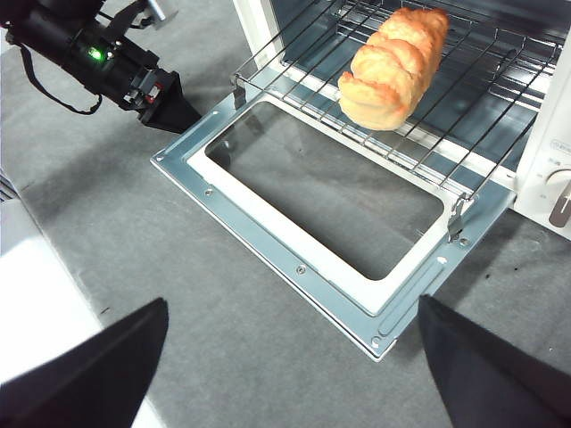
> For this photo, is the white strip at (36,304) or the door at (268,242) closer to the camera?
The door is closest.
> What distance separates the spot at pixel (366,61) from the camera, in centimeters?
29.6 cm, roughly.
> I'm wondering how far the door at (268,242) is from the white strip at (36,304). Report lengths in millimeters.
Around 246 mm.
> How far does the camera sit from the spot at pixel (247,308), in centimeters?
Around 34.6 cm.
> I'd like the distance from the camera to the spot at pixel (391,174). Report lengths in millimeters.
That's 387 mm.
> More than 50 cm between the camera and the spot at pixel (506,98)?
no
